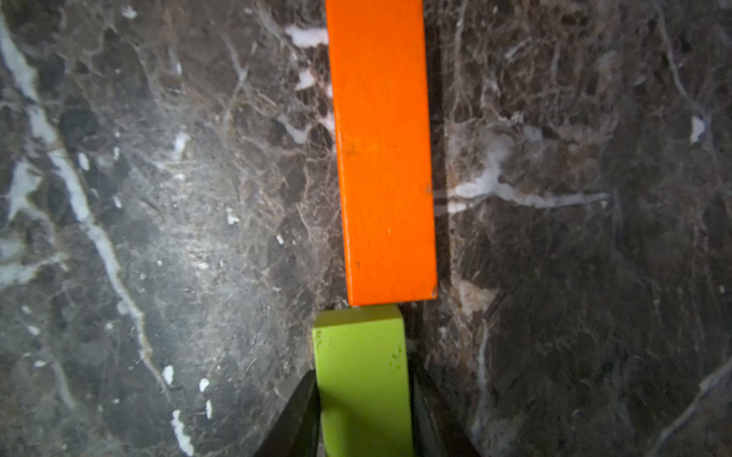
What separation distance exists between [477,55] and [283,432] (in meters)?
0.126

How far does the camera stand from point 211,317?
94mm

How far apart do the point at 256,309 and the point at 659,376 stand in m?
0.161

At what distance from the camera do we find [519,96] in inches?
3.66

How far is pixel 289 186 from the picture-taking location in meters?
0.092

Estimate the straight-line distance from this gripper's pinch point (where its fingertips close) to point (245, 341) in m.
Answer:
0.046

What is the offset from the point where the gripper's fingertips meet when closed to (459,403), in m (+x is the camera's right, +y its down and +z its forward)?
(0.037, 0.011, 0.005)

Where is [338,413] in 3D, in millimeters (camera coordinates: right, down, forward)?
(-8, 53, 82)

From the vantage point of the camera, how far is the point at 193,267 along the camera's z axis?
9.3 centimetres

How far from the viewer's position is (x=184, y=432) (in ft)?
0.317

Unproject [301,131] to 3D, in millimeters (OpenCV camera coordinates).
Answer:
(-22, -34, 91)

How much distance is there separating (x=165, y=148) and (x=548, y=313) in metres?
0.152

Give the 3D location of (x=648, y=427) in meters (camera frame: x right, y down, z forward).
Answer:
(0.116, 0.073, 0.104)

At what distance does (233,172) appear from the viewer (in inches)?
3.58

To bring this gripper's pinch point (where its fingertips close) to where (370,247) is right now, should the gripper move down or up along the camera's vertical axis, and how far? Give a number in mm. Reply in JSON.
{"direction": "up", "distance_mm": 47}

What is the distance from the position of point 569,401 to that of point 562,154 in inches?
3.56

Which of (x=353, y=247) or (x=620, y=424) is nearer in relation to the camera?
(x=353, y=247)

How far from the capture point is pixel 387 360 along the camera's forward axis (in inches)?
3.22

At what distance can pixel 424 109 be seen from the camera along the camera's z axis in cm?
7.8

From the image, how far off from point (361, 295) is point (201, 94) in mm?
85

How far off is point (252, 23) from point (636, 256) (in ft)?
0.532

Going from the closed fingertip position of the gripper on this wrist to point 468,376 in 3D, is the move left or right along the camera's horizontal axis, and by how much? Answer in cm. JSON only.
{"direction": "right", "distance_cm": 4.0}

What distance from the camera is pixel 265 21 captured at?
88mm
